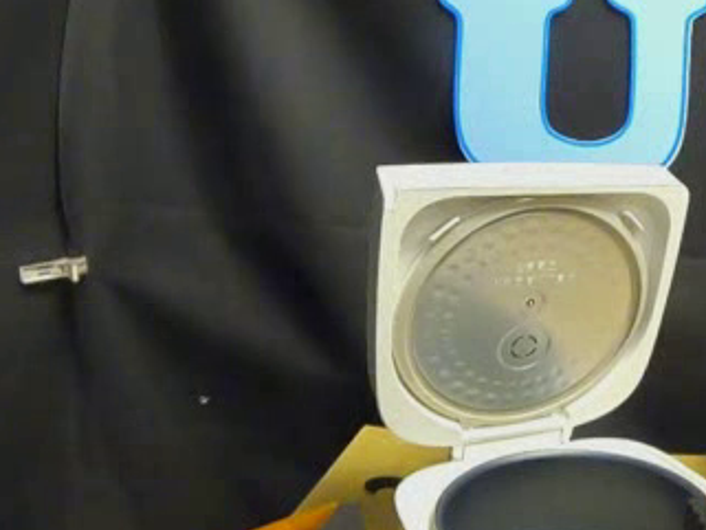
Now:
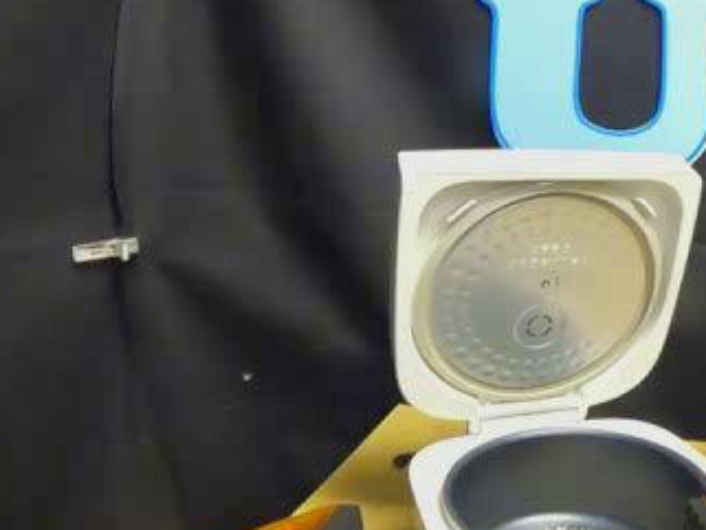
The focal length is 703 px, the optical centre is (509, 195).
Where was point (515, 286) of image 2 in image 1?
[499, 306]
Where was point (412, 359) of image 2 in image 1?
[392, 383]
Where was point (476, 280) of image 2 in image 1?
[458, 300]
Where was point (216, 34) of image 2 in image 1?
[168, 41]
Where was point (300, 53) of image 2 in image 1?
[256, 62]
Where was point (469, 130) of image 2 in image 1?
[433, 142]
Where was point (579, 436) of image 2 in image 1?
[568, 458]
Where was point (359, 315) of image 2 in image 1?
[323, 336]
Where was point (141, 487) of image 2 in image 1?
[102, 515]
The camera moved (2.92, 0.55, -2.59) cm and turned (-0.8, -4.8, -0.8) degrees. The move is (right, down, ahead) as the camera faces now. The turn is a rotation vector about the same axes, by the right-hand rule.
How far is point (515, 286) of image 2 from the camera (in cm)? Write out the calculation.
In image 1: (499, 306)
Lens distortion: too large to triangulate
Depth by eye: about 51.9 cm
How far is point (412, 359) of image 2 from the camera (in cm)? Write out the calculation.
In image 1: (392, 383)
Lens distortion: too large to triangulate
Depth by eye: about 50.8 cm
